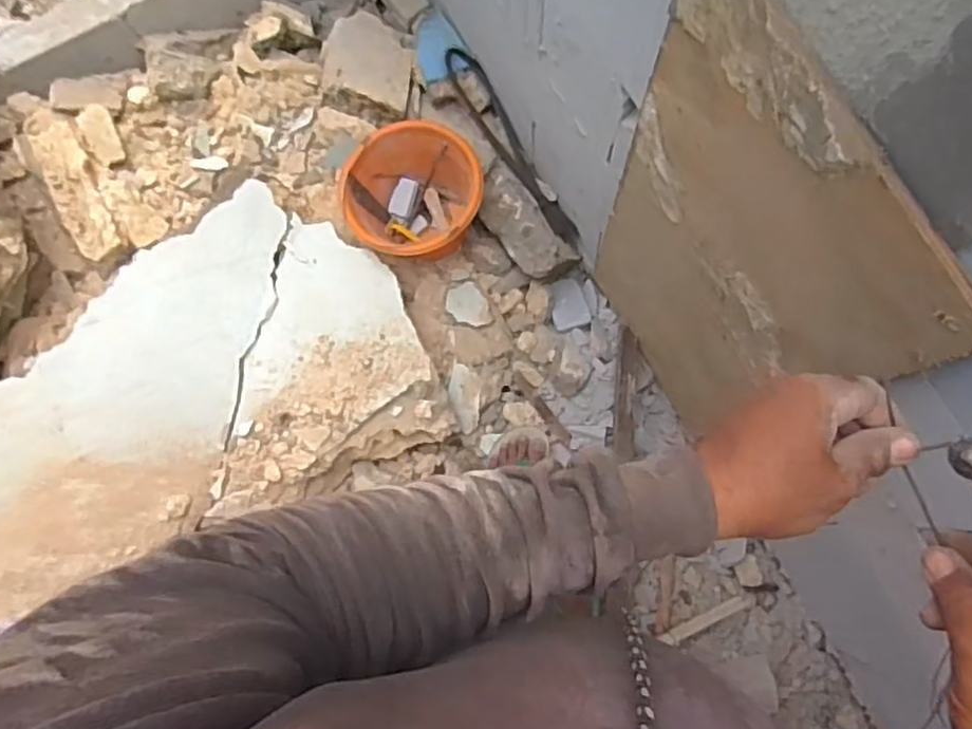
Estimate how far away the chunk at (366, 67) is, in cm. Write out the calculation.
Endpoints: (364, 9), (364, 118)
True span ≈ 21.6 cm
Span in the image = 118 − 9 = 109 px
Focal length ≈ 700 px
Depth = focal length × true span ÷ span in the image = 700 × 21.6 ÷ 109 = 138.7 cm
